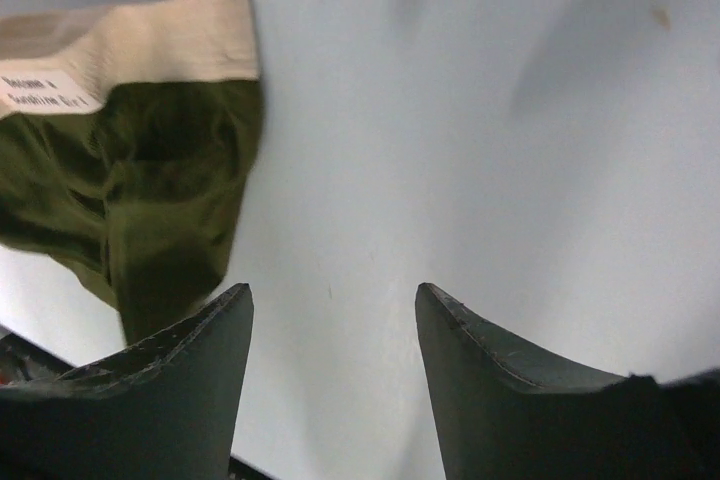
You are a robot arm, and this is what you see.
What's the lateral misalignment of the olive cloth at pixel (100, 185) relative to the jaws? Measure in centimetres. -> 13.8 left
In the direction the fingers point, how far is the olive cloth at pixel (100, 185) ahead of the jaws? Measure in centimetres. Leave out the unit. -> 10.3
